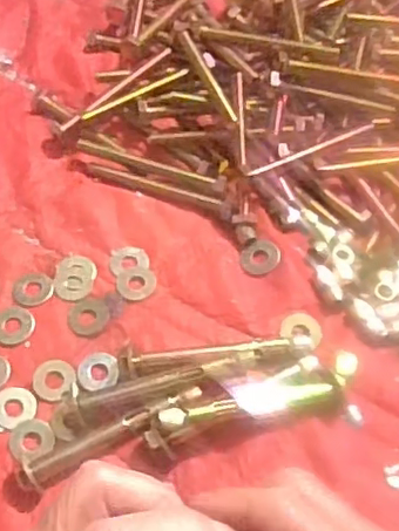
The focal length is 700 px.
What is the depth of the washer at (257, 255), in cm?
43.7
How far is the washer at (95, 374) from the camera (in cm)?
39.7
